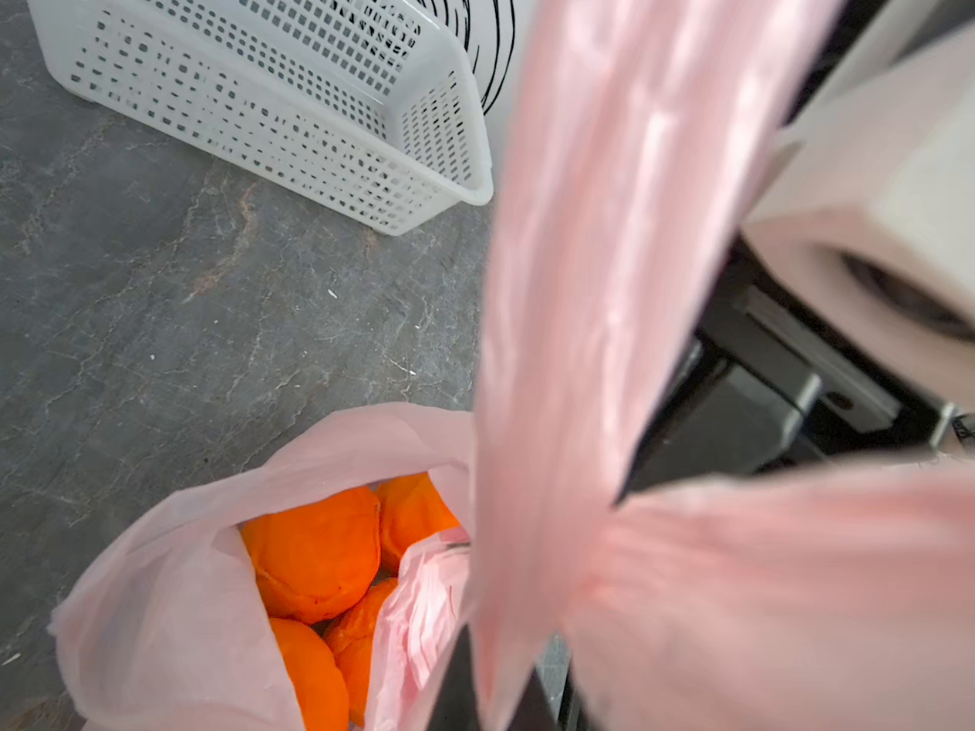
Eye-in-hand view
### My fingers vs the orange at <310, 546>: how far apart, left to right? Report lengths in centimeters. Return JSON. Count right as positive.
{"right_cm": -9}

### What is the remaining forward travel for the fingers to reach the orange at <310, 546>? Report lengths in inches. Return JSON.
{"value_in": 5}

